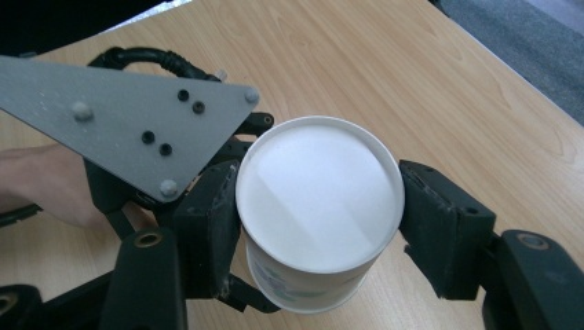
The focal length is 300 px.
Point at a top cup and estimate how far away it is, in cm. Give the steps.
Location: (318, 206)
Opposite edges: (243, 227), (403, 197)
Size in the image = √((403 − 243)² + (227 − 197)²) = 163 px
Real size ≈ 4.8 cm
Distance = focal length × real size ÷ size in the image = 300 × 4.8 ÷ 163 = 8.8 cm
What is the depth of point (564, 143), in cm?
31.6
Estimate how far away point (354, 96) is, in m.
0.354
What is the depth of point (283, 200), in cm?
9.1
